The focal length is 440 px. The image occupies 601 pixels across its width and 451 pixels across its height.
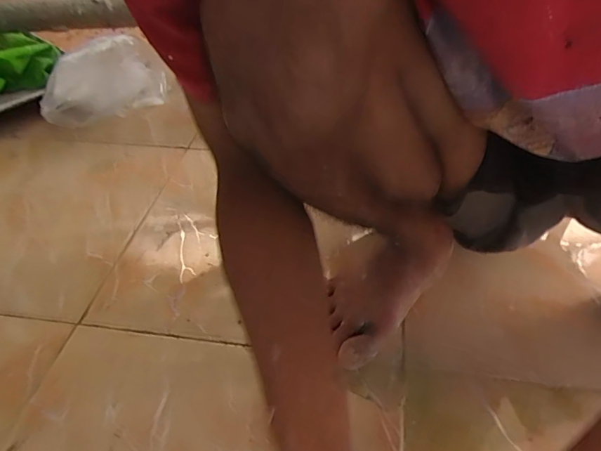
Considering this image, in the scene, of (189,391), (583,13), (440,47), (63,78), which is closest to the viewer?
(583,13)

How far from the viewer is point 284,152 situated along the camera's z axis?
25.1cm

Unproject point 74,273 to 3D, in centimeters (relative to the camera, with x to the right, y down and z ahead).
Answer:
(-32.4, 6.9, 63.1)

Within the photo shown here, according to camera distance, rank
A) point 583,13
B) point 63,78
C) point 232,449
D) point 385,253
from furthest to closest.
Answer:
point 63,78
point 385,253
point 232,449
point 583,13

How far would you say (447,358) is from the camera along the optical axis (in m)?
0.512

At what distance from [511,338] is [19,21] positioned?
103.7cm

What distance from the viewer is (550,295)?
0.560 metres

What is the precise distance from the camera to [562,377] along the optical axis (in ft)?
1.590

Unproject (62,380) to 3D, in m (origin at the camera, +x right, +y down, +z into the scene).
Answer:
(-0.270, 0.175, 0.499)

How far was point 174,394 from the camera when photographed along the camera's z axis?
0.483 metres

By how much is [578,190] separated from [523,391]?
223 millimetres

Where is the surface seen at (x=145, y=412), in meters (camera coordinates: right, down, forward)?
(-0.164, 0.198, 0.468)

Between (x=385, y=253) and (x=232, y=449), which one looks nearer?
(x=232, y=449)

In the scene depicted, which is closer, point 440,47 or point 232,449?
point 440,47

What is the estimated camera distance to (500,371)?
0.499 meters

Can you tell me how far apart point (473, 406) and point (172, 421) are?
31.8cm

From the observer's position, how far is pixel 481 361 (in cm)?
50.9

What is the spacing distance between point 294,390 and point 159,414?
0.740 ft

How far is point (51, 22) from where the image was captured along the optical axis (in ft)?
2.895

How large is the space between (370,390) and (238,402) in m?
0.142

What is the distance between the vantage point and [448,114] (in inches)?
12.54

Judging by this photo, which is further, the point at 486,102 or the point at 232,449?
the point at 232,449

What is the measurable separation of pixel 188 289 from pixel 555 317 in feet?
1.521
